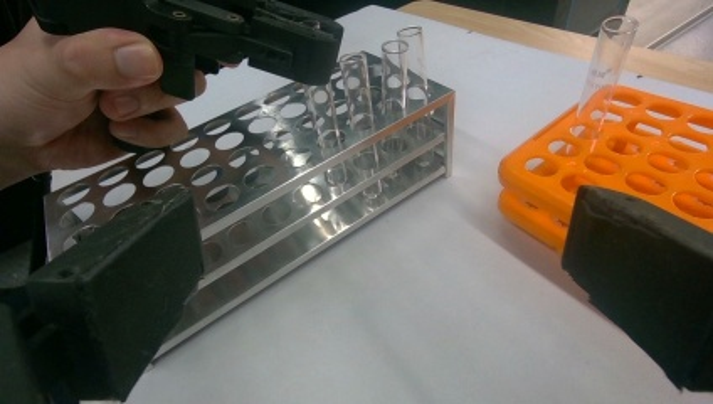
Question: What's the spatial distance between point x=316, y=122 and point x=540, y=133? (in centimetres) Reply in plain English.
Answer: They're about 14.1 centimetres apart.

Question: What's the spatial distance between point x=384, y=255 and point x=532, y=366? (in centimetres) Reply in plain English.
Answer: They're about 10.3 centimetres apart.

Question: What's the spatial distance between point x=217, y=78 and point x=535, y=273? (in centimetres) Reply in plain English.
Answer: They're about 42.9 centimetres apart.

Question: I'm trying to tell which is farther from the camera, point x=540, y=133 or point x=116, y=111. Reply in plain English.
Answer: Point x=540, y=133 is further away.

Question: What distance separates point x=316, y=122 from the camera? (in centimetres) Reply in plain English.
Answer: 23.1 centimetres.

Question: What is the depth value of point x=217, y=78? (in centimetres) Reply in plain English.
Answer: It's 46.8 centimetres away.

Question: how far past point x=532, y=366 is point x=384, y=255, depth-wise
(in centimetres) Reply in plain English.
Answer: 6.0 centimetres.

